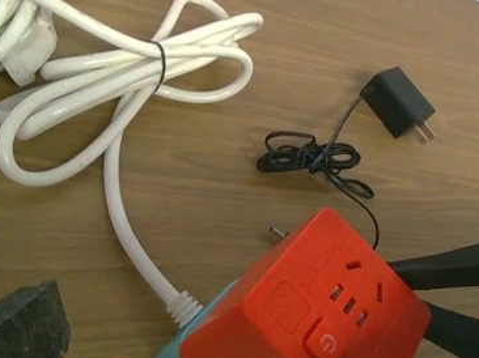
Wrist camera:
Would the claim 'the red cube socket sits to the left of the black plug from the camera's view' be a mistake?
No.

Switching this landscape shot to portrait by rotating it 90 degrees to the right, is the black plug above or below the red cube socket?
Below.

Suppose the image is rotated 180 degrees. Which of the black plug or the red cube socket would end up nearer the top edge?
The red cube socket.

Counting pixel rows from the top of the image, which of the black plug or the red cube socket has the higher row index?
The red cube socket.

